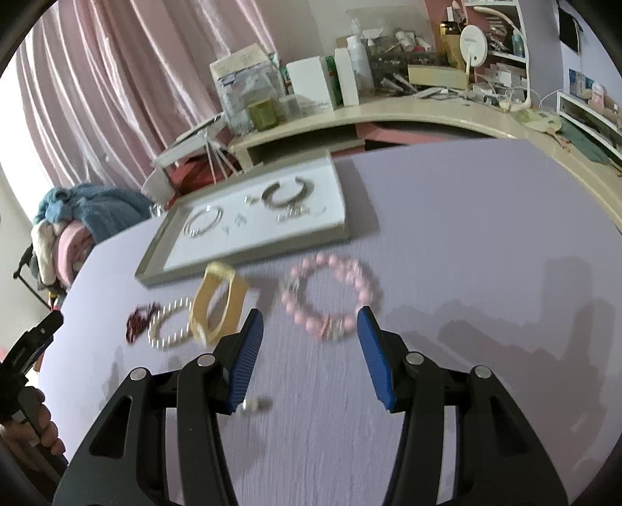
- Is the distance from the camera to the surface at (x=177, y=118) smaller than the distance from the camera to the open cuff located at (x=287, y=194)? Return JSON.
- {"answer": false}
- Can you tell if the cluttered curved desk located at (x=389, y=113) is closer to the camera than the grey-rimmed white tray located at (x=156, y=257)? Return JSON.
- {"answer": false}
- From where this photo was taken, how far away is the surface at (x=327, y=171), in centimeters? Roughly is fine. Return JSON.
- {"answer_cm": 35}
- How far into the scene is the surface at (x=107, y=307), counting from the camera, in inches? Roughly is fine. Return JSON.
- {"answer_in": 12}
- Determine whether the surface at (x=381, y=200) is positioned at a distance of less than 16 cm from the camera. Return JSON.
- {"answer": false}
